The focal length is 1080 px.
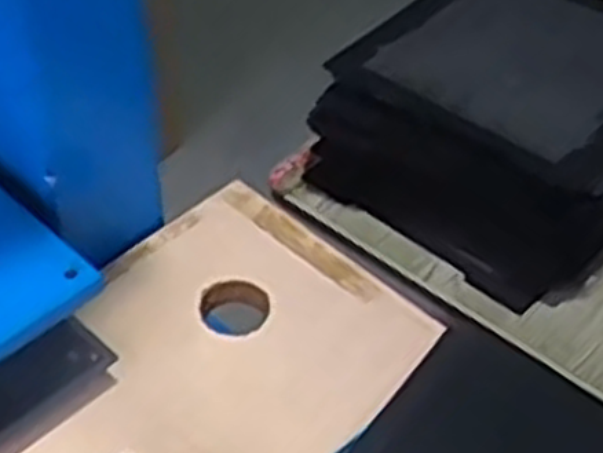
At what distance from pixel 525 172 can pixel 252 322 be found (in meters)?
0.23

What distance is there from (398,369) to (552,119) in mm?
247

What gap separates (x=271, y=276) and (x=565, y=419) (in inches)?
9.34

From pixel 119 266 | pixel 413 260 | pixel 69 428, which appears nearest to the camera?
pixel 69 428

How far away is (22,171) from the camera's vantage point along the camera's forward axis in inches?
29.42

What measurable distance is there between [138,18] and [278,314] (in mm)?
238

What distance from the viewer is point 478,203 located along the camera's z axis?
881 millimetres

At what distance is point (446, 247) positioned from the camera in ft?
3.03

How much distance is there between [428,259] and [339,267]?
12.7 cm

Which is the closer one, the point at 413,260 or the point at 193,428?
the point at 193,428

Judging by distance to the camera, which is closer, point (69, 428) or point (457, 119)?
point (69, 428)

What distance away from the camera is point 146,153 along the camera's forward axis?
77.2 cm

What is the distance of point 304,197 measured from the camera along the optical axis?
0.97m

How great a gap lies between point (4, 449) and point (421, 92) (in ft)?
1.38

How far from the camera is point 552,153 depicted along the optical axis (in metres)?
0.83

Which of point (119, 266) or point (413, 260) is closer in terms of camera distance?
point (119, 266)

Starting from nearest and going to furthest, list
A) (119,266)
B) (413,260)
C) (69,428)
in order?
(69,428) → (119,266) → (413,260)

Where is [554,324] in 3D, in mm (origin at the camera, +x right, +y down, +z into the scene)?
(193, 76, 869)

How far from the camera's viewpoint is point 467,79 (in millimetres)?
863

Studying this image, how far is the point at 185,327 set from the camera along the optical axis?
772 mm

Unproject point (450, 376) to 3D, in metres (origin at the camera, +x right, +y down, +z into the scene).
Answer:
(0.093, 0.095, 0.700)

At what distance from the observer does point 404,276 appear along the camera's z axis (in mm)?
902

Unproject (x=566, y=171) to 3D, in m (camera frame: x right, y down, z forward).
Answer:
(0.190, -0.039, 0.816)
